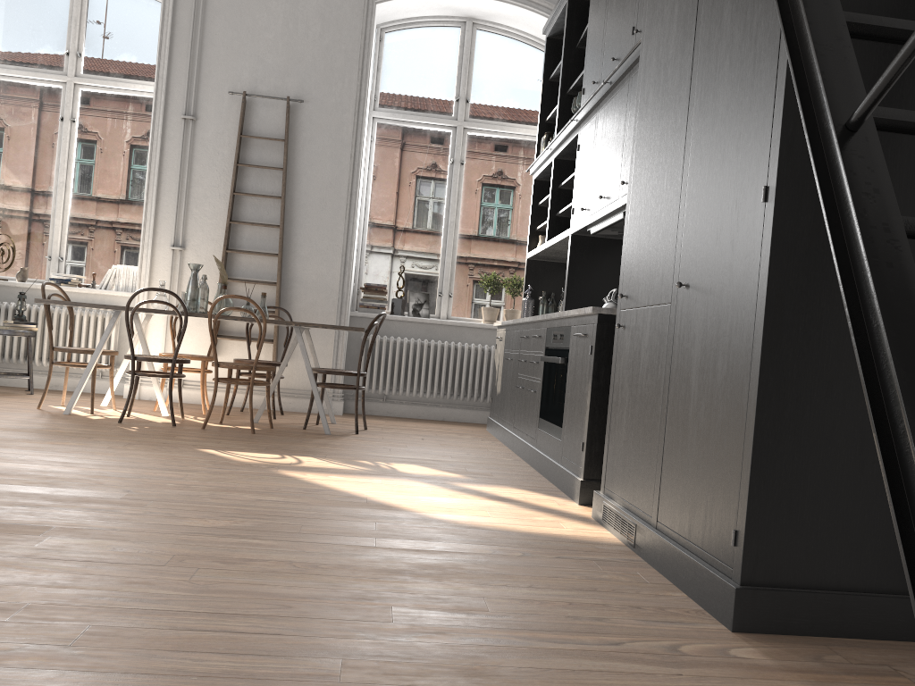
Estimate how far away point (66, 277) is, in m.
7.25
